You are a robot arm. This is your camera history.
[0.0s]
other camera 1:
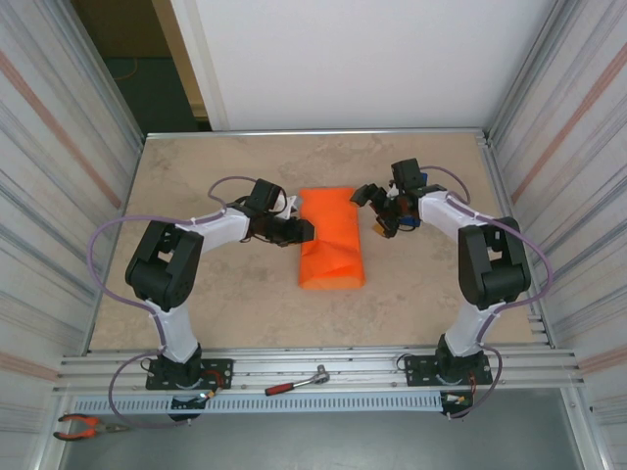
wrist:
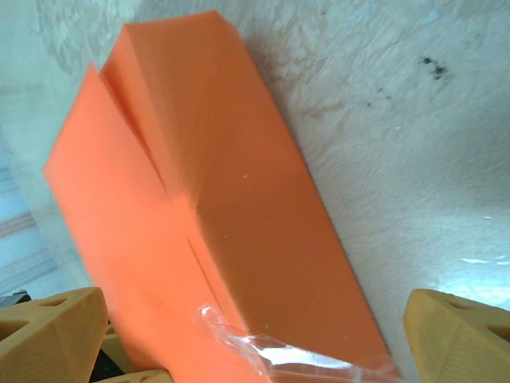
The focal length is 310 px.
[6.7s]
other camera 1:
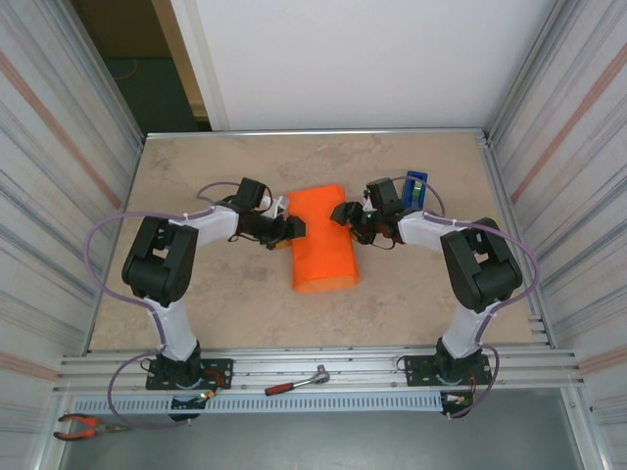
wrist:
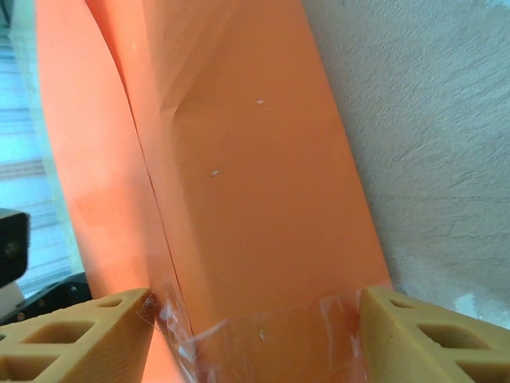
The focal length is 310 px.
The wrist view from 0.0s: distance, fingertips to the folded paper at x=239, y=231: 3.1 centimeters
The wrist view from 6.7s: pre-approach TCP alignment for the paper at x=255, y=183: 0.0 centimeters left and 3.4 centimeters up
